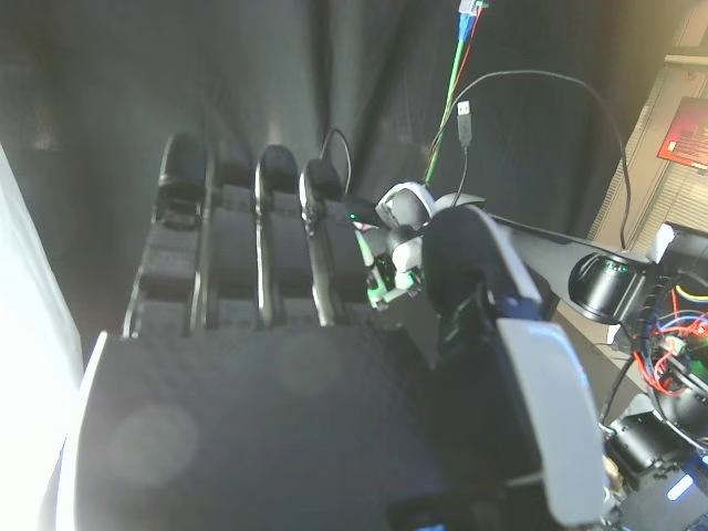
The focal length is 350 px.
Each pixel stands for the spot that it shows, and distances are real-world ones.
distance the spot at (x=507, y=118) to the spot at (x=612, y=53):
33 cm
distance to the spot at (x=690, y=95) minus distance to the spot at (x=174, y=70):
126 cm
more remote of the spot at (x=507, y=118) and the spot at (x=665, y=90):
the spot at (x=665, y=90)
depth reading for the spot at (x=277, y=128):
77 cm
3D dist the spot at (x=277, y=128) to the spot at (x=174, y=70):
22 cm
lens-to-spot at (x=71, y=66) distance:
60 cm
